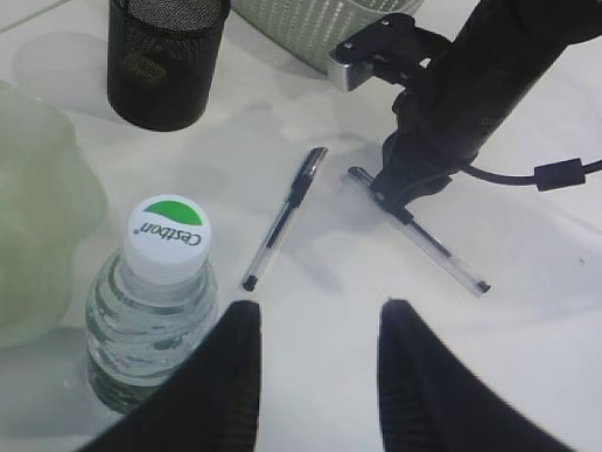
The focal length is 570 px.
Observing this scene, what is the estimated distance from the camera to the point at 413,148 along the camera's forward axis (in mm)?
404

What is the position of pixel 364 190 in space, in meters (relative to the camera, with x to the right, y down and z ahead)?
(0.055, -0.030, 0.491)

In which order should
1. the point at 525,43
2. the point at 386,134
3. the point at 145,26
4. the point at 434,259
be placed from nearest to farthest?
the point at 525,43 → the point at 145,26 → the point at 434,259 → the point at 386,134

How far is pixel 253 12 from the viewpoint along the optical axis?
0.541 m

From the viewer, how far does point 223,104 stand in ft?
1.623

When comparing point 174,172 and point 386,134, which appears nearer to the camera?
point 174,172

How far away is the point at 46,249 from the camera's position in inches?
14.48

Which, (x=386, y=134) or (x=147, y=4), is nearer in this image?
(x=147, y=4)

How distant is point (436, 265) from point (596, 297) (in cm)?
15.6

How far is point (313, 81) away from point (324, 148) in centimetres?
8.7

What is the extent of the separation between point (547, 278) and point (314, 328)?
0.744 feet

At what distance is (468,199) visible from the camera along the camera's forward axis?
1.715 feet

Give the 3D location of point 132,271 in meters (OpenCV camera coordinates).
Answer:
(-0.064, 0.017, 0.221)

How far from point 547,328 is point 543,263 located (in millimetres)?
63

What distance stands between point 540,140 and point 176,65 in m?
0.393

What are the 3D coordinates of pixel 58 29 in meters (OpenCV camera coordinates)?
(-0.204, -0.166, 0.482)

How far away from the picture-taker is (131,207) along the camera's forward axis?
419 millimetres

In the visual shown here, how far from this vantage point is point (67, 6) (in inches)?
19.60

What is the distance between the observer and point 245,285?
0.408 metres

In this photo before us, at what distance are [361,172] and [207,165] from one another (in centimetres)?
13.5

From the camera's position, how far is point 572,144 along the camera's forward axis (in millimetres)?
612

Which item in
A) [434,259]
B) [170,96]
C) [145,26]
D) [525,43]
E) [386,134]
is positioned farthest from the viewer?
[386,134]

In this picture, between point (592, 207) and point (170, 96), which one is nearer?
point (170, 96)
